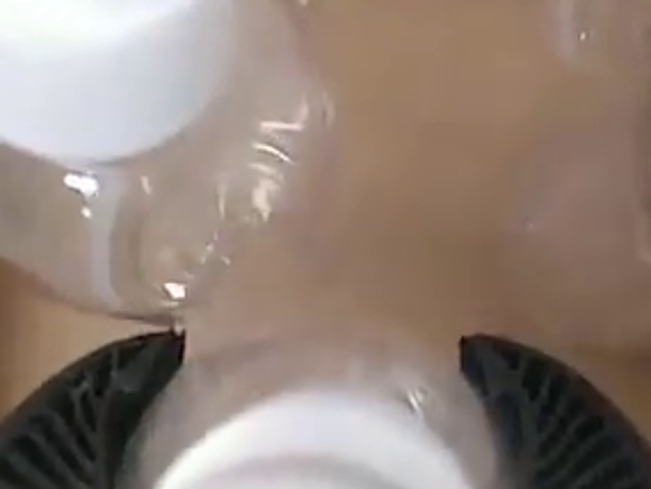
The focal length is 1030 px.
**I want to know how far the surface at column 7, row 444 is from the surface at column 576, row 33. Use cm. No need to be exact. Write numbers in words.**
Fourteen centimetres

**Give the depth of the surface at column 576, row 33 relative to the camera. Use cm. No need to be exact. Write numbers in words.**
Twenty centimetres

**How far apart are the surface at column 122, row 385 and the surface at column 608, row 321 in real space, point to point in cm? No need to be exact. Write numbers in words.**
Eleven centimetres

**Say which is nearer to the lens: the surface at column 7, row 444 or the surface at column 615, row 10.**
The surface at column 7, row 444

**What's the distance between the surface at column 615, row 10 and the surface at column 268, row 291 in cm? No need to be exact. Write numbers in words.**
Nine centimetres

